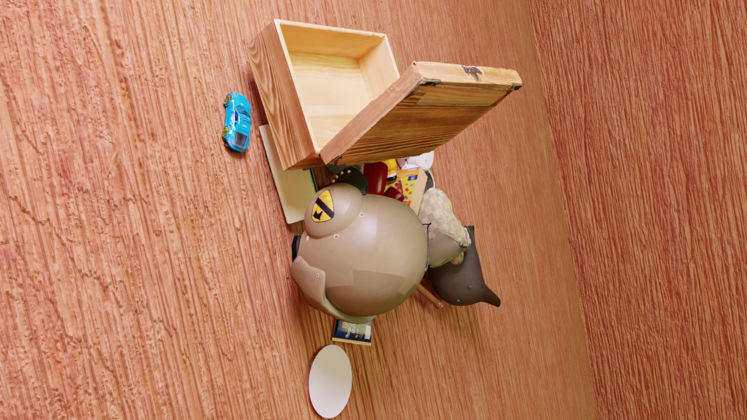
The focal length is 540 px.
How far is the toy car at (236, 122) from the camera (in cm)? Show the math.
Edge pixels: (238, 92), (234, 151)
True span ≈ 10.0 cm
Apparent span = √((238 - 234)² + (151 - 92)²) = 59 px
Distance from the camera = focal length × true span / apparent span = 540 × 10.0 / 59 = 91.5 cm
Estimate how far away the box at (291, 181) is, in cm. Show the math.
Edge pixels: (267, 124), (296, 222)
True span ≈ 19.2 cm
Apparent span = √((296 - 267)² + (222 - 124)²) = 102 px
Distance from the camera = focal length × true span / apparent span = 540 × 19.2 / 102 = 101.6 cm
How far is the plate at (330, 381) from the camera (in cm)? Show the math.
Edge pixels: (330, 344), (330, 418)
True span ≈ 14.3 cm
Apparent span = 418 - 344 = 74 px
Distance from the camera = focal length × true span / apparent span = 540 × 14.3 / 74 = 104.4 cm
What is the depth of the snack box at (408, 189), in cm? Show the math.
Edge pixels: (386, 184), (418, 213)
True span ≈ 10.3 cm
Apparent span = √((418 - 386)² + (213 - 184)²) = 43 px
Distance from the camera = focal length × true span / apparent span = 540 × 10.3 / 43 = 129.3 cm
